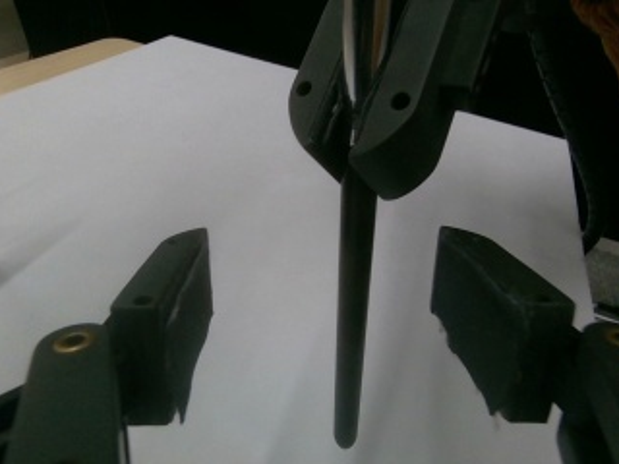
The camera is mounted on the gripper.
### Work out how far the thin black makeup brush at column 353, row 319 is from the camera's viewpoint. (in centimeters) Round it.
The thin black makeup brush at column 353, row 319 has a depth from the camera of 10 cm.

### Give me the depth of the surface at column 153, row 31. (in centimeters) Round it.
The surface at column 153, row 31 has a depth from the camera of 120 cm.

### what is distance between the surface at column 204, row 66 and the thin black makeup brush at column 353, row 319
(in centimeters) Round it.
Measured in 3D, the distance from the surface at column 204, row 66 to the thin black makeup brush at column 353, row 319 is 45 cm.

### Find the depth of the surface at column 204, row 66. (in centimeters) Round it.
The surface at column 204, row 66 is at a depth of 48 cm.

